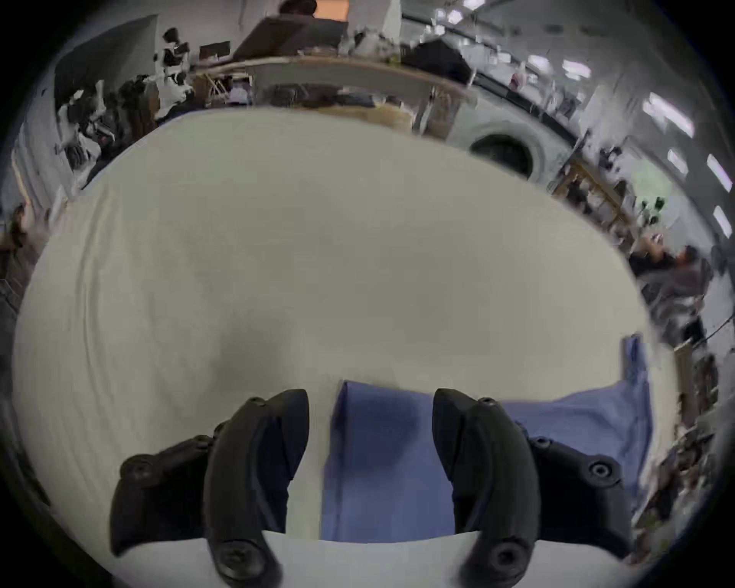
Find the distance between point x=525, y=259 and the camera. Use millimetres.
267 mm
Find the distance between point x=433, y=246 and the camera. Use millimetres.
235 mm
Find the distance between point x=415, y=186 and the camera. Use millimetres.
300 mm
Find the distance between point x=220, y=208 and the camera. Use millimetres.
209 mm
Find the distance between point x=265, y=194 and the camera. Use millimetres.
231 mm
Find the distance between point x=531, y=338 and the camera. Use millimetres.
199 mm
